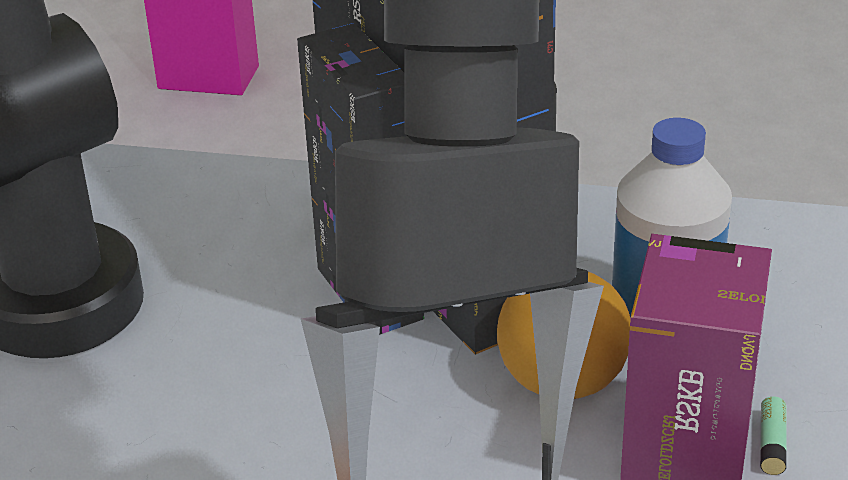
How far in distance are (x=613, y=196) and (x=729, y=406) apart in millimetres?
306

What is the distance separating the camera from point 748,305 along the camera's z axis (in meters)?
0.775

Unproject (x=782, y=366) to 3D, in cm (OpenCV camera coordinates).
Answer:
(21.5, 7.6, 92.2)

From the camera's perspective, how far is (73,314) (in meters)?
0.931

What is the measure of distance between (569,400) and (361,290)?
13.1cm

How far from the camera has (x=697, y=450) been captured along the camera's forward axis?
0.812 metres

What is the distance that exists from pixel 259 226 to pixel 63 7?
231.8 cm

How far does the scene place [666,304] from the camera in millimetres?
777

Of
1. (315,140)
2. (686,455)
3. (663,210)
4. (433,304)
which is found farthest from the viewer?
(315,140)

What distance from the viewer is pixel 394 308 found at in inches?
23.74

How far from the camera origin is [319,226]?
0.981 metres

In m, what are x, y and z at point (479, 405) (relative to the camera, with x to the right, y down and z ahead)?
(0.033, 0.097, 0.902)

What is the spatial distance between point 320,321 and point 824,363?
1.386ft

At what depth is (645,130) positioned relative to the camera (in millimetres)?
2772

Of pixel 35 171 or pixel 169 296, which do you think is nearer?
pixel 35 171

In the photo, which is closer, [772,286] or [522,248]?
[522,248]

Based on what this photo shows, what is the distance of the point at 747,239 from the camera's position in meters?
1.026
